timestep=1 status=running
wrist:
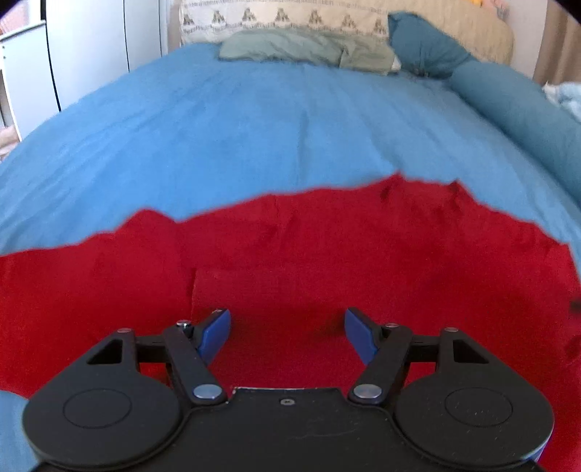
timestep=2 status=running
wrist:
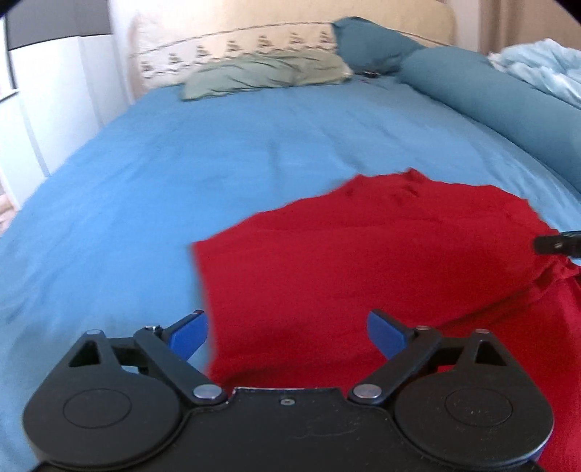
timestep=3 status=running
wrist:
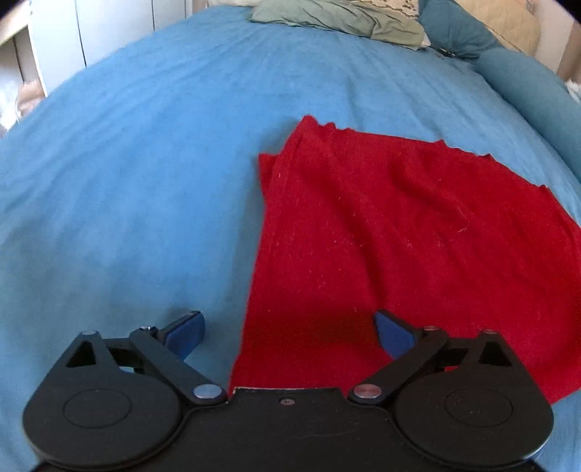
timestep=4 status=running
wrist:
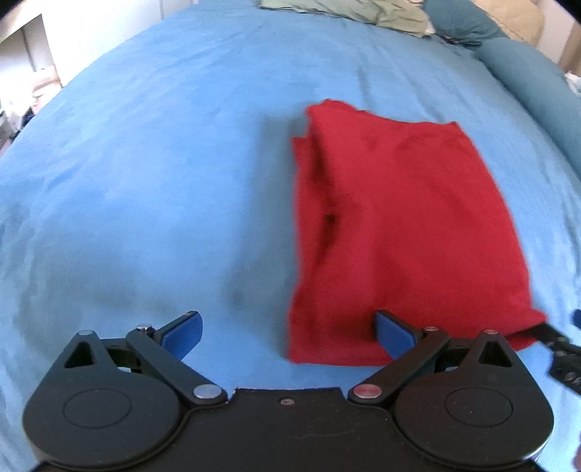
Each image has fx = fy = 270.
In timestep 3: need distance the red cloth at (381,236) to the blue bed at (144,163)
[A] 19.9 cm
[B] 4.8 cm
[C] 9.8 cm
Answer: [A]
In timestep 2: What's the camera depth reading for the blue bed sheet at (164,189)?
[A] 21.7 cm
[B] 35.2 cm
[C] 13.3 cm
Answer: [B]
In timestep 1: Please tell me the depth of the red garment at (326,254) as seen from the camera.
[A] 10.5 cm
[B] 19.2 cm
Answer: [B]
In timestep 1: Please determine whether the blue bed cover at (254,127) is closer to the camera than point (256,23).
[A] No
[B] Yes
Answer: [B]
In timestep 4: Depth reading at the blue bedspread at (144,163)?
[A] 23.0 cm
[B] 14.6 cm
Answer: [A]
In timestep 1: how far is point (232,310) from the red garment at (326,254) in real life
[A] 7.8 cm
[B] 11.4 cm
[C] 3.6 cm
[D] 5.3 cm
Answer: [A]
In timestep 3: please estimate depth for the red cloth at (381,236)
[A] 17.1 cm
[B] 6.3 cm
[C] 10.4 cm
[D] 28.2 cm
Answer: [A]
